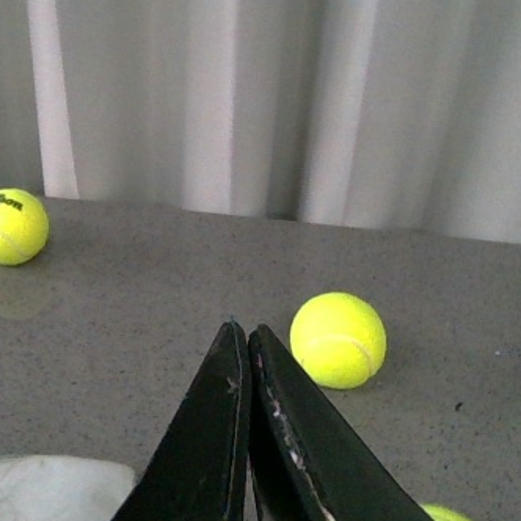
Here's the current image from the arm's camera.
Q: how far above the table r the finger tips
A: I'd estimate 0.280 m.
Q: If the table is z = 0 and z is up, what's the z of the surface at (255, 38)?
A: Its height is 0.197 m.
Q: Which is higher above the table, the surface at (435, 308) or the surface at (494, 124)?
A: The surface at (494, 124) is higher.
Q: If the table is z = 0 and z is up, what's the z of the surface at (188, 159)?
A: Its height is 0.054 m.
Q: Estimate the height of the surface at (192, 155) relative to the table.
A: It's 0.061 m up.
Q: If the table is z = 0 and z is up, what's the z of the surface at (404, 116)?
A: It's 0.125 m up.
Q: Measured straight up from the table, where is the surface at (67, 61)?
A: It's 0.166 m up.
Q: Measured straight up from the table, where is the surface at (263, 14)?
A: Its height is 0.218 m.
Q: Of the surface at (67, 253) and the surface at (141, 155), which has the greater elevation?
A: The surface at (141, 155) is higher.
